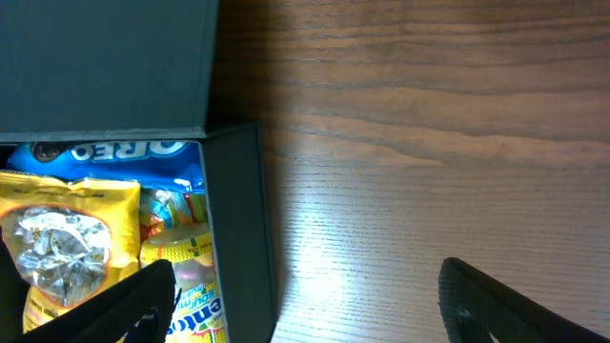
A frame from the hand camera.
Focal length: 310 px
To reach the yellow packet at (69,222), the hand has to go left.
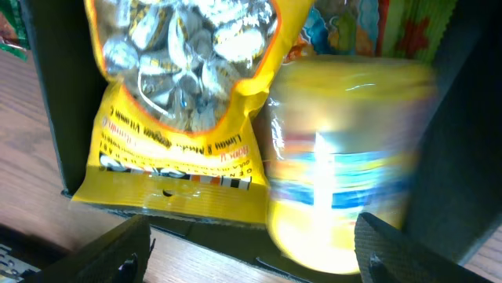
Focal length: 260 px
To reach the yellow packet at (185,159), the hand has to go left.
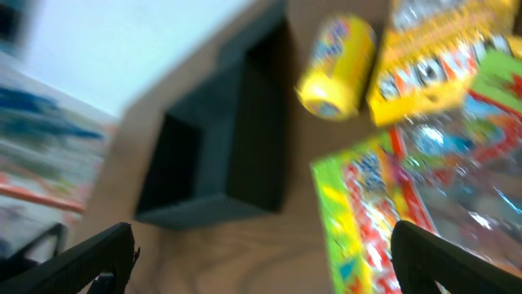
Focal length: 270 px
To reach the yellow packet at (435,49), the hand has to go right.
